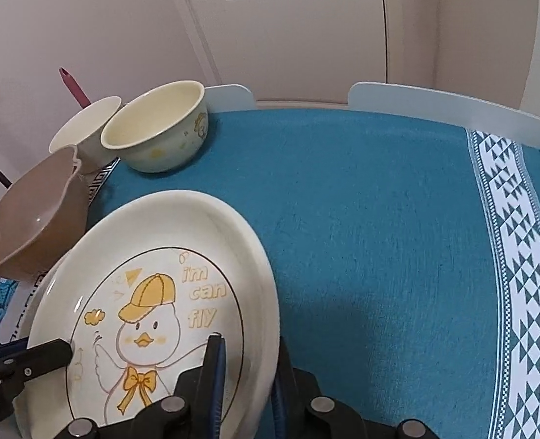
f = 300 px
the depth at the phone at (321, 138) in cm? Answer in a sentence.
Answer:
I can't tell, because I don't see any phone.
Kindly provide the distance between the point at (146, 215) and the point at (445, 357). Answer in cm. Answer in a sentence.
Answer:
A string stretched from the point at (146, 215) to the point at (445, 357) would measure 20.9 cm.
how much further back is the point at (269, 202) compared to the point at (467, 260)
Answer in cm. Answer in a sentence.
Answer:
Compared with the point at (467, 260), the point at (269, 202) is farther from the lens by 6.3 cm.
